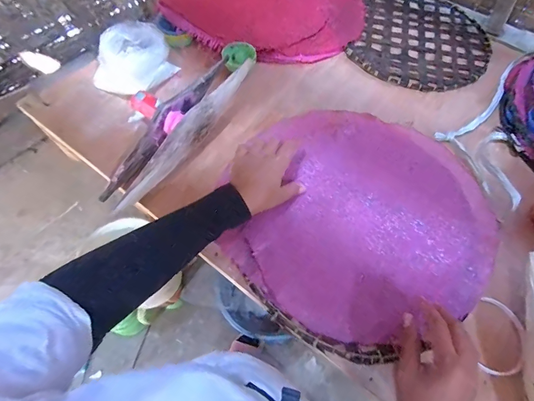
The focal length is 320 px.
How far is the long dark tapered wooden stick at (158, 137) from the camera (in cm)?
49.9
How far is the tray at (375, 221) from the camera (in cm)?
47.3
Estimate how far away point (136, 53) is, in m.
0.53
